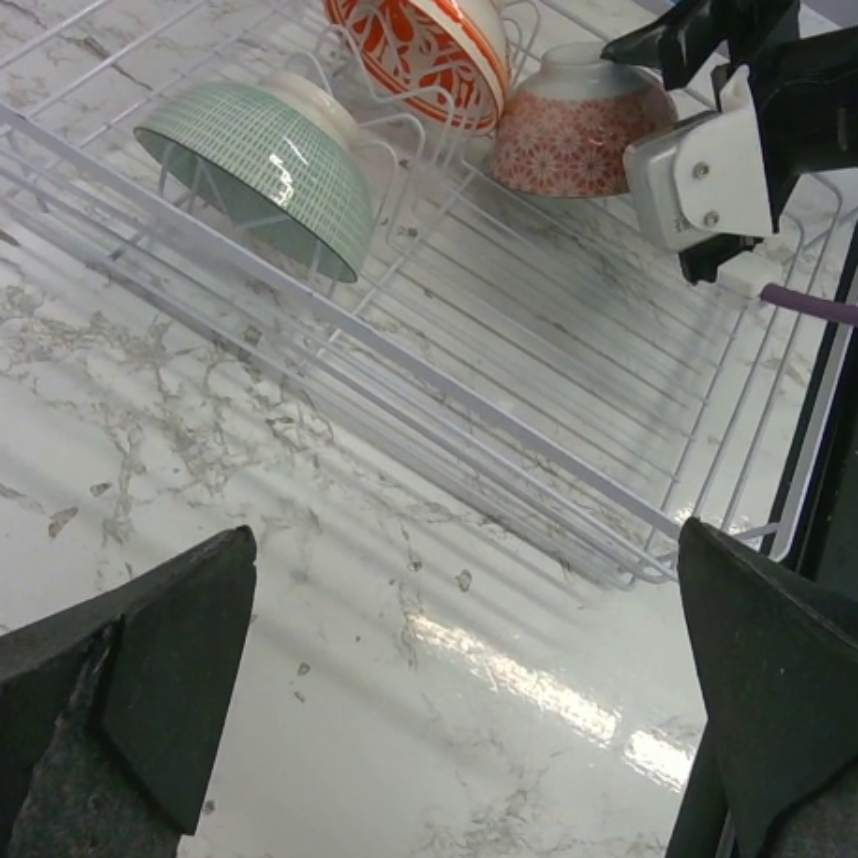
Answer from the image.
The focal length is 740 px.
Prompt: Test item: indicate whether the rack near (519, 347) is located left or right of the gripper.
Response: The answer is right.

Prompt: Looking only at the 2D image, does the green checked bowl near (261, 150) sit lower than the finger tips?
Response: No.

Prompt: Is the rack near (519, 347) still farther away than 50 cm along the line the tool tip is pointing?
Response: No

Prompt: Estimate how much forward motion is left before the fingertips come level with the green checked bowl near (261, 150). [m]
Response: Estimated 0.190 m.

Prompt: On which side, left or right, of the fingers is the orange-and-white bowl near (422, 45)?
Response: It's left for the orange-and-white bowl near (422, 45).

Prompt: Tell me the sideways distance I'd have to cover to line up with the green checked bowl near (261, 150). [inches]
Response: 3.2 in to the left.

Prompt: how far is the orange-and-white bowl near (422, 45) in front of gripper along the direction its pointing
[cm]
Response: About 35.2 cm, forward only.

